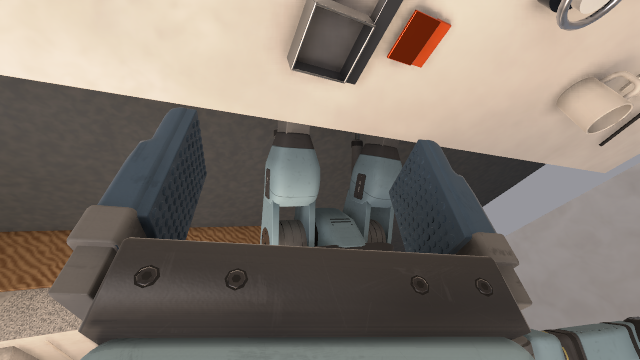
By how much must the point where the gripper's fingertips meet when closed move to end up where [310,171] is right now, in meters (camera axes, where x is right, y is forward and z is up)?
(-0.020, 0.614, 0.012)

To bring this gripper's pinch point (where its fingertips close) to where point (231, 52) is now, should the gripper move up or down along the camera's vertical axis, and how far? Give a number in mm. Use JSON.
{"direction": "up", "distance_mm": 162}

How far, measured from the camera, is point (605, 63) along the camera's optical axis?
1.915ft

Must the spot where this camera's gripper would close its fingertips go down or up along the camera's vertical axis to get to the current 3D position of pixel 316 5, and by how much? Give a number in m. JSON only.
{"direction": "up", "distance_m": 0.193}

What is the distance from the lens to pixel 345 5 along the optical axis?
1.184 feet

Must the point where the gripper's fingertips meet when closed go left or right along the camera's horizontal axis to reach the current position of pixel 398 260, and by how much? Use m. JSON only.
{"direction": "right", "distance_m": 0.026}

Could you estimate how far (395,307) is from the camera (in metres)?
0.062

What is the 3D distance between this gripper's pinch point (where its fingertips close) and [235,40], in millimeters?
307

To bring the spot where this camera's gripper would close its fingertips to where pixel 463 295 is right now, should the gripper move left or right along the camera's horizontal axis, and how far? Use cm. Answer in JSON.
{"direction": "right", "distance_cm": 4.1}

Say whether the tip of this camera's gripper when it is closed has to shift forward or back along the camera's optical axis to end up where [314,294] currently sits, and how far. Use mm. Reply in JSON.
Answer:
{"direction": "back", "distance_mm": 70}

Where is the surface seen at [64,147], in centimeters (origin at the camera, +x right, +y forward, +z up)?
(-117.4, 126.6, 14.9)

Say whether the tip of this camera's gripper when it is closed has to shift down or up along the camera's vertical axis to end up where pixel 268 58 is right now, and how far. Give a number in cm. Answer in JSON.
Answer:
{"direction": "up", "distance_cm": 16.2}

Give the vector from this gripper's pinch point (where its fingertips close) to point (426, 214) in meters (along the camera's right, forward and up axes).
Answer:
(0.049, -0.018, -0.025)

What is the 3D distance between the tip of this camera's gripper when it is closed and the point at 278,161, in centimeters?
60.4

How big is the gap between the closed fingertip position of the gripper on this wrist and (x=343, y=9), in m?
0.297

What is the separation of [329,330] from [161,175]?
0.215 ft

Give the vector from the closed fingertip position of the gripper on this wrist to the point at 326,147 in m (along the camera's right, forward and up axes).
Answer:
(0.046, 1.589, 0.192)

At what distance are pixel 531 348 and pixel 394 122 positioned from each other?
618 millimetres

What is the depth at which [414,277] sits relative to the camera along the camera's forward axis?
0.068 m

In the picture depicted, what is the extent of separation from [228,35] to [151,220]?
13.73 inches
